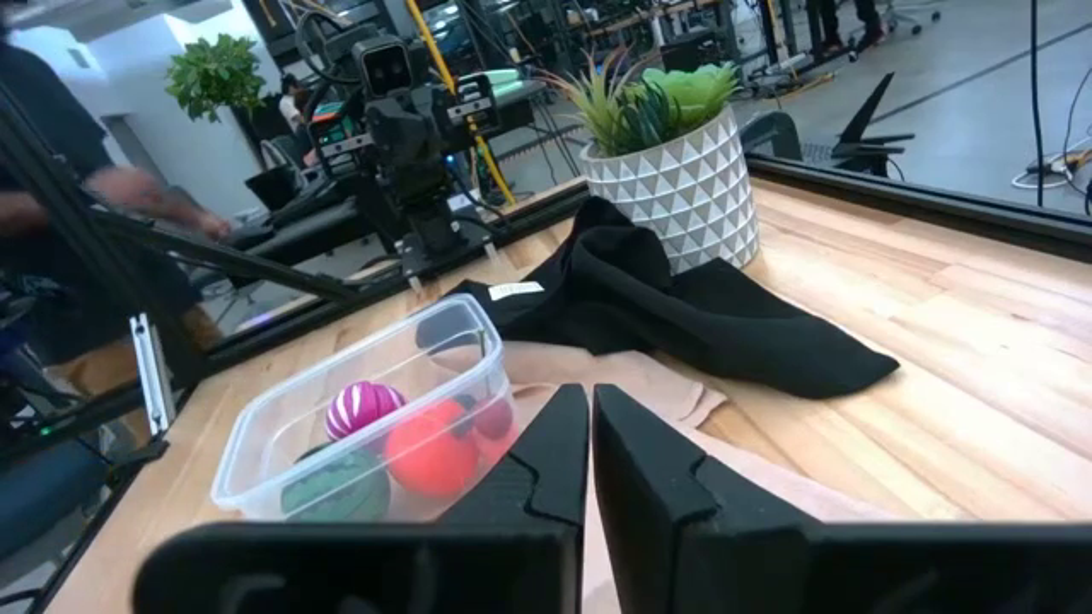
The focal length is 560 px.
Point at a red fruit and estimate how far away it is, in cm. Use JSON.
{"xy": [430, 451], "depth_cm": 31.6}
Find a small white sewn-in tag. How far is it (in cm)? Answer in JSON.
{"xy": [502, 290], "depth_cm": 44.7}
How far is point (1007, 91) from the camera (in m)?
2.726
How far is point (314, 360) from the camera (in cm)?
63.1
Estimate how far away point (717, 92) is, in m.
0.432
